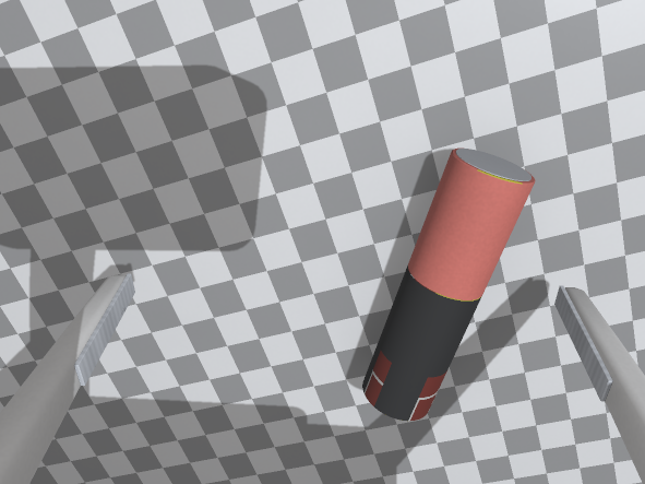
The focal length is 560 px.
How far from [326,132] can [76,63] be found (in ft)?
0.19

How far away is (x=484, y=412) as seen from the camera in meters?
0.15

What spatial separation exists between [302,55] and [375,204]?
0.04 meters

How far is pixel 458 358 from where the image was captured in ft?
0.49

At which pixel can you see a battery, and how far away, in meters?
[444,280], 0.119 meters

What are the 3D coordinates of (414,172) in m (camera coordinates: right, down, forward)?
(0.021, -0.016, 0.129)

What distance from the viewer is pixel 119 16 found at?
121 mm

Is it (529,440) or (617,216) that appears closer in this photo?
(617,216)

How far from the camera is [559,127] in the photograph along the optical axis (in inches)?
4.76

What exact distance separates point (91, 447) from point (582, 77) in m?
0.17

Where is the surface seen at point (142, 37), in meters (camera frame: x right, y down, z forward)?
(-0.039, -0.044, 0.122)

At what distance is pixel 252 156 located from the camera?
0.430ft

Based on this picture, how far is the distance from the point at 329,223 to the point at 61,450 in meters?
0.12

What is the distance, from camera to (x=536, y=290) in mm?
138

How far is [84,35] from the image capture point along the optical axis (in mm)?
123

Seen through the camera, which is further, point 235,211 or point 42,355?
point 42,355

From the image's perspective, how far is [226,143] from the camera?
0.13 m
